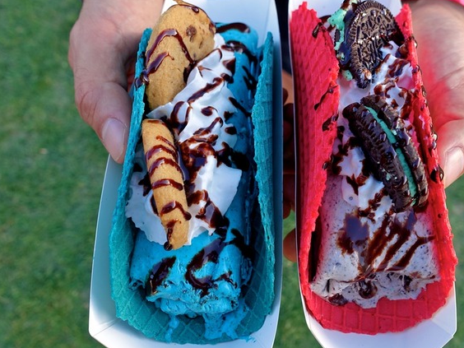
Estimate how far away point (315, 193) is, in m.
0.166
